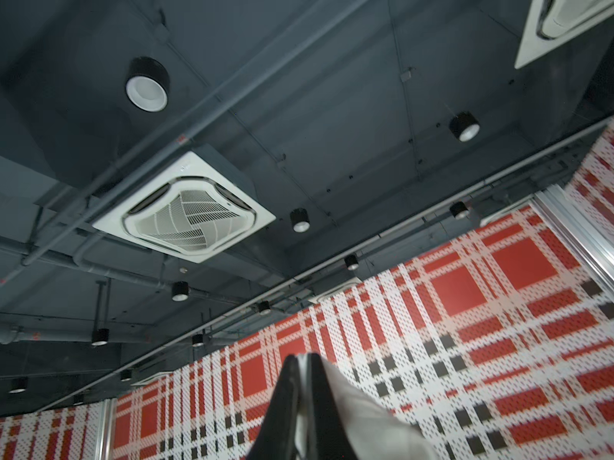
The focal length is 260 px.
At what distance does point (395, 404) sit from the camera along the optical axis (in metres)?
0.468

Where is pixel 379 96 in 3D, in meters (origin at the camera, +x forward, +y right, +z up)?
(2.632, 0.749, 1.291)

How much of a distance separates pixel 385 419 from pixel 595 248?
0.502 meters

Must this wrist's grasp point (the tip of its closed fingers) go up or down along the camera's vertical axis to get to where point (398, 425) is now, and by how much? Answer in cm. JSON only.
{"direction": "down", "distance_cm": 2.6}

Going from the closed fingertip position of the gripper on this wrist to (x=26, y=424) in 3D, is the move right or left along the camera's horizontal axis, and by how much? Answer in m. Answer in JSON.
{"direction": "left", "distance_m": 0.684}

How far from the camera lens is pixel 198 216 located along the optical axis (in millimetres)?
1974

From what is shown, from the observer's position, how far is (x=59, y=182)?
1.696m

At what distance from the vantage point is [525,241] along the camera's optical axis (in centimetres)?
46.1

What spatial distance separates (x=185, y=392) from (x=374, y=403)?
0.747 m

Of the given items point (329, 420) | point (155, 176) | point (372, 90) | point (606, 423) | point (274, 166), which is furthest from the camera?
point (274, 166)

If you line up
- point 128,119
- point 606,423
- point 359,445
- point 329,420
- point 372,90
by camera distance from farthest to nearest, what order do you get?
point 372,90, point 128,119, point 606,423, point 359,445, point 329,420

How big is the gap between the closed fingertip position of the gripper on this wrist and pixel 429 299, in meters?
0.474

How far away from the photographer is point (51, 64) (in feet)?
5.373

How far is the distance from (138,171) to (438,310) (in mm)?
1787

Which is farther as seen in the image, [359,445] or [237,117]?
[237,117]

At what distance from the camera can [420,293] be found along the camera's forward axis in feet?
1.670

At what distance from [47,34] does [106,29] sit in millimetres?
327

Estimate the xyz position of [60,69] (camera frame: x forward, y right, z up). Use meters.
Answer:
(1.670, -1.634, 0.999)

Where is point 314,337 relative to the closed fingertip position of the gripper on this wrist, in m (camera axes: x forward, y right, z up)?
(0.480, 0.018, -0.173)

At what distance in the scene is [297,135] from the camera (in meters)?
2.718

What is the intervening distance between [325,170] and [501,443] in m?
3.059

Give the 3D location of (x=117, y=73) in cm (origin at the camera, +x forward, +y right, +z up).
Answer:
(178.1, -133.6, 103.6)

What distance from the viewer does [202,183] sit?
1.711 m

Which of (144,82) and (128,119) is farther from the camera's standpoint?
(128,119)

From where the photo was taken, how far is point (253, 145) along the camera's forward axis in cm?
263.1

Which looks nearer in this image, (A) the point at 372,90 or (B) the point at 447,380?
(B) the point at 447,380

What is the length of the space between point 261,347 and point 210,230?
170.3 centimetres
